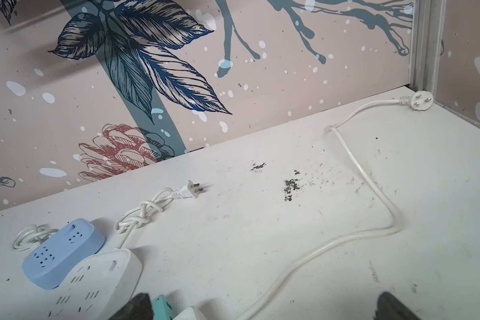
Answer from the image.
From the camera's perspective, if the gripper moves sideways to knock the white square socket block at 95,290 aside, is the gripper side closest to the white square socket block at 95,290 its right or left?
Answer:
left
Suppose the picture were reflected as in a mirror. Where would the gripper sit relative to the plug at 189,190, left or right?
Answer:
left
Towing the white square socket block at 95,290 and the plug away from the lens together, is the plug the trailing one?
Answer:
no
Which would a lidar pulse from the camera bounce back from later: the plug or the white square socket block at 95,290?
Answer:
the plug
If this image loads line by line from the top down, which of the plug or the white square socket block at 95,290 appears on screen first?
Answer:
the plug
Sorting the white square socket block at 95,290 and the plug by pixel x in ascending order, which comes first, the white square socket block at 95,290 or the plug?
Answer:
the white square socket block
